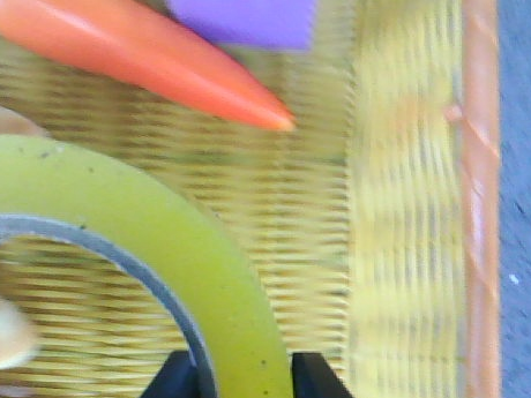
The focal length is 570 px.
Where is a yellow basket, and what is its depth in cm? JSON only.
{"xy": [363, 212], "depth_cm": 25.8}
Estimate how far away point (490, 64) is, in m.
0.21
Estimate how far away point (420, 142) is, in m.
0.23
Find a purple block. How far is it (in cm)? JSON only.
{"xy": [274, 20], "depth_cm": 24.1}
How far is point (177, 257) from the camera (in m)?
0.10
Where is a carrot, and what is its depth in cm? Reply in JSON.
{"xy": [99, 31], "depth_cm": 24.2}
